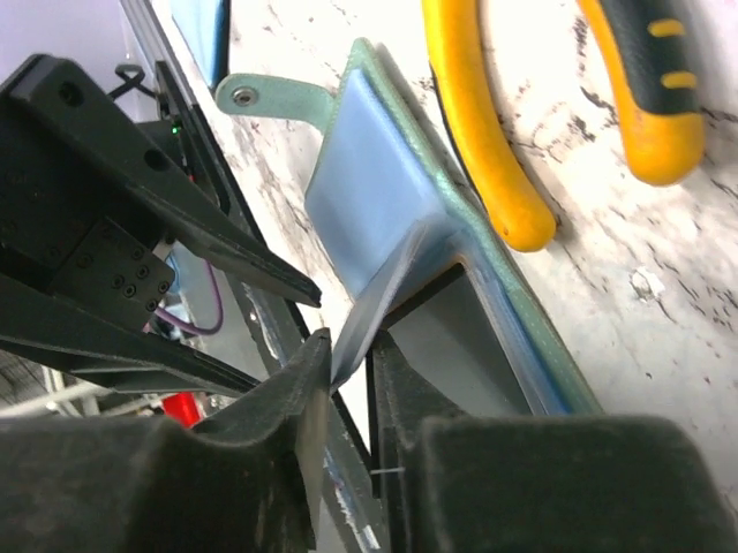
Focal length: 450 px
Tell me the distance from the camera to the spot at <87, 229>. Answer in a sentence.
The estimated depth of the spot at <87, 229> from the camera is 176 mm.
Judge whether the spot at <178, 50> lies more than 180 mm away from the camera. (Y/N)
Y
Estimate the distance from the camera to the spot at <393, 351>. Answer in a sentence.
By my estimate, the spot at <393, 351> is 121 mm from the camera.
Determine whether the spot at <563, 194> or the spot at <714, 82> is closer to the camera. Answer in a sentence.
Between the spot at <563, 194> and the spot at <714, 82>, the one that comes first in depth is the spot at <714, 82>.
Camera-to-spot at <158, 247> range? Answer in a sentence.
The spot at <158, 247> appears at a camera distance of 211 mm.
